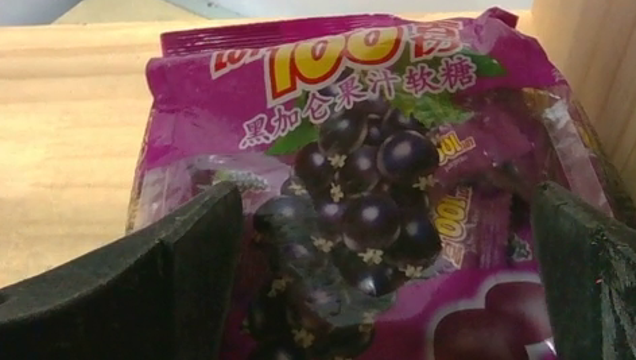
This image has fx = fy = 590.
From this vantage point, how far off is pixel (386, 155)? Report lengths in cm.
Roughly 14.7 centimeters.

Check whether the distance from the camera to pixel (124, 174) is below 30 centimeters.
Yes.

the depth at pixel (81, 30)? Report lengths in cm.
Roughly 29.0 centimeters.

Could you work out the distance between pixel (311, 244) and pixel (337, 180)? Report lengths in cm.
Roughly 1.8 centimeters.

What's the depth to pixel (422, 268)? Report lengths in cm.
Roughly 13.1 centimeters.

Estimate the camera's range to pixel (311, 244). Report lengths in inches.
Roughly 5.5 inches.

